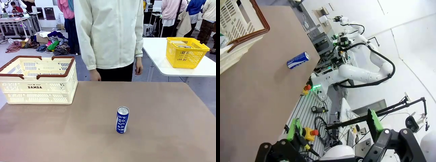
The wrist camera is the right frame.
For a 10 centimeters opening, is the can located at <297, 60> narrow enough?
Yes
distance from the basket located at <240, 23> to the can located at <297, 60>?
38.0 centimeters
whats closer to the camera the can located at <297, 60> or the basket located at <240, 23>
The basket
